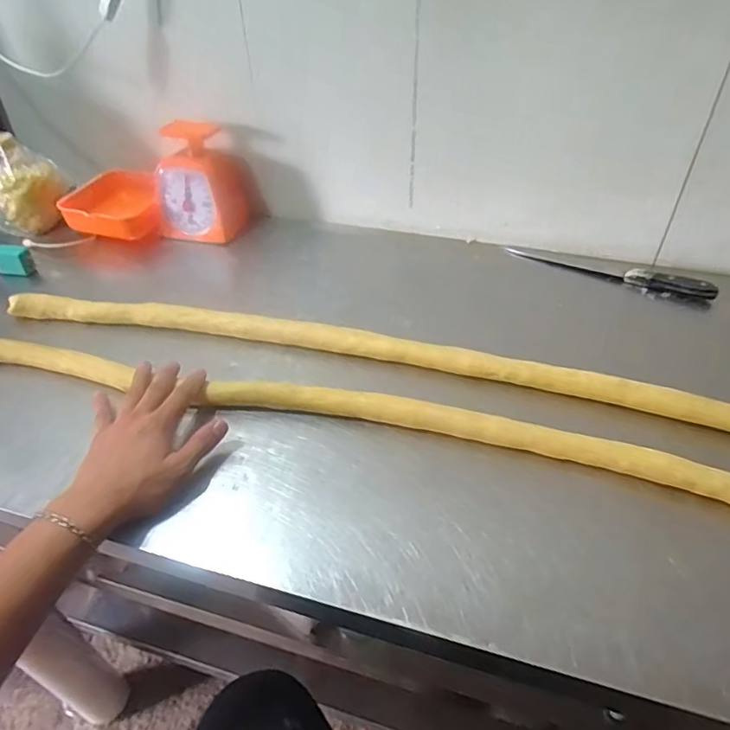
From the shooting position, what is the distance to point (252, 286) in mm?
803

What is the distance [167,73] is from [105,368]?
49.7 centimetres

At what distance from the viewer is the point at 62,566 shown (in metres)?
0.425

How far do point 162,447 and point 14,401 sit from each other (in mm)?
253

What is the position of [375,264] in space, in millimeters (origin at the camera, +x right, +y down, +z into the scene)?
(16, -150, 792)

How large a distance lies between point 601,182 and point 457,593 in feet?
1.914

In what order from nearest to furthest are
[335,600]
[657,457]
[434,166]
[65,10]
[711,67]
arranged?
[335,600] < [657,457] < [711,67] < [434,166] < [65,10]

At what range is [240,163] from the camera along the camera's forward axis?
862mm

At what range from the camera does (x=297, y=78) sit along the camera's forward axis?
2.527 feet

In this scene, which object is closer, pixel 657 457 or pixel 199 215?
pixel 657 457

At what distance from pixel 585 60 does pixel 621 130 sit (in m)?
0.100

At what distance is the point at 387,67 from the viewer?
72.0 cm

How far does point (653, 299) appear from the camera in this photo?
72.0 centimetres

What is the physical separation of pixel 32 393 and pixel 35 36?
0.605m

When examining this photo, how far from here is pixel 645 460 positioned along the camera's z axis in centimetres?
49.9

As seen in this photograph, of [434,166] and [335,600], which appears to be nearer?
[335,600]

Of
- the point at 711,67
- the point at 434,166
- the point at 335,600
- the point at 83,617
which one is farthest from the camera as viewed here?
the point at 83,617

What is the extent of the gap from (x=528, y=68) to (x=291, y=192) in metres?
0.390

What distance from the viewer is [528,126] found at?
0.731 m

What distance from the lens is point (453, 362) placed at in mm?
616

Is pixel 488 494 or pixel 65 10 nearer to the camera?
pixel 488 494

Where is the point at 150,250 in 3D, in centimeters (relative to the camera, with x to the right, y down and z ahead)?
(-34.8, -18.5, 86.3)

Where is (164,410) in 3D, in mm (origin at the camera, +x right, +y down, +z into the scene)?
(-197, 45, 524)
